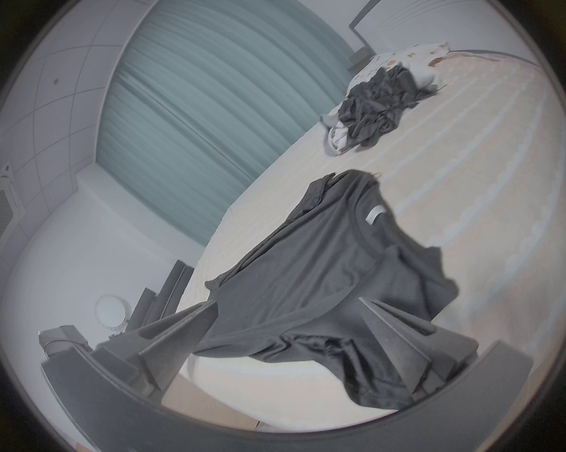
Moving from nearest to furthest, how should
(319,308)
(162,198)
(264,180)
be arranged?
(319,308) < (264,180) < (162,198)

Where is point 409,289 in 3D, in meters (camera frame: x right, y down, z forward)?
(0.122, 0.061, 0.114)

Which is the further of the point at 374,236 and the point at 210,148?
the point at 210,148

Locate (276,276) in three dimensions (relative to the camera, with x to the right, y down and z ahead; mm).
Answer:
(-12, 101, 296)

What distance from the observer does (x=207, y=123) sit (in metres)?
1.331

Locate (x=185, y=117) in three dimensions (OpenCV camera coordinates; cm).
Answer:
(-106.0, -118.4, 126.7)

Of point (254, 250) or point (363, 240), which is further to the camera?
point (254, 250)

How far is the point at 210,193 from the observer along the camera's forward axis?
1896 millimetres

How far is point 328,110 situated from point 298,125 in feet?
1.105

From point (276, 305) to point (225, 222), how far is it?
107.1cm

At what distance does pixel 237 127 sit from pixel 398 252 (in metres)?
1.724

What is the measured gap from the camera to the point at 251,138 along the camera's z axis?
145.2cm

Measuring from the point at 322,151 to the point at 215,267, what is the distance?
0.682m

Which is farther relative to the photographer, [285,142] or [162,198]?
[162,198]

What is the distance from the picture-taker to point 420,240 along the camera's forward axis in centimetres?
14.1

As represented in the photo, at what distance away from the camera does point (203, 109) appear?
48.34 inches

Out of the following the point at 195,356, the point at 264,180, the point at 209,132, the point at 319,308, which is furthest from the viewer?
the point at 209,132

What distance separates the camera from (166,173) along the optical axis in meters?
1.699

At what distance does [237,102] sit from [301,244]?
162.0 centimetres

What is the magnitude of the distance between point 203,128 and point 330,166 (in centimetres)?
163.1

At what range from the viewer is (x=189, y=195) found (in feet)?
6.316

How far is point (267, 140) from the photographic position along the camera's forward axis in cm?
146.6

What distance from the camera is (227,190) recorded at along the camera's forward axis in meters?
1.871
